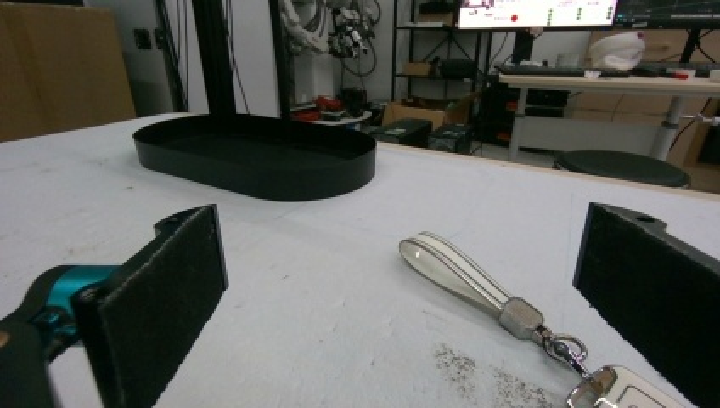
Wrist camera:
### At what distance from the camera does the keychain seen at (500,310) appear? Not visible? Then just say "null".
0.6 ft.

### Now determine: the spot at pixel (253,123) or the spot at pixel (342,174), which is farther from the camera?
The spot at pixel (253,123).

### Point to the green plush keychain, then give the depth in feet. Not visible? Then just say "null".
null

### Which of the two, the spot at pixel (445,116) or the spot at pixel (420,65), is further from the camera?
The spot at pixel (420,65).

